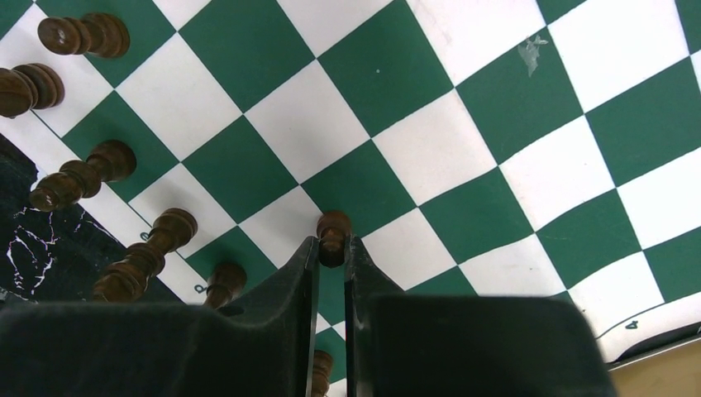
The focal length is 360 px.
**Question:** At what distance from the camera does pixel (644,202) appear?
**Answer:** Somewhere near 15.0 centimeters.

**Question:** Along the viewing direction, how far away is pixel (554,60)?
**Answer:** Somewhere near 12.8 centimeters.

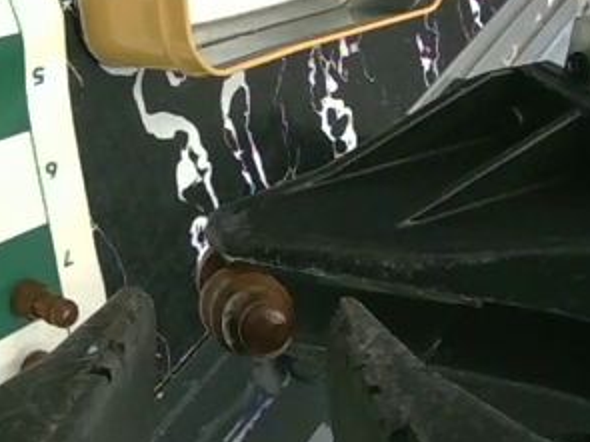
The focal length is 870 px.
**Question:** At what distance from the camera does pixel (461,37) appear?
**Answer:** Somewhere near 56.2 centimeters.

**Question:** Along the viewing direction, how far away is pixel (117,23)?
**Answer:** Somewhere near 31.0 centimeters.

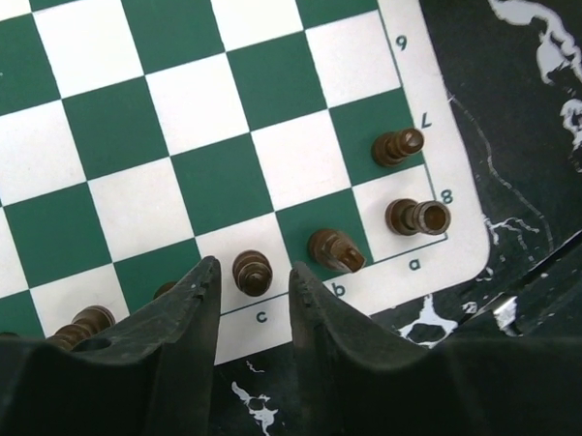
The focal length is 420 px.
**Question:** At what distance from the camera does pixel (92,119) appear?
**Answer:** Somewhere near 17.3 centimeters.

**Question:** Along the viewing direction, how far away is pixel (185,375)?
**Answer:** Somewhere near 8.6 centimeters.

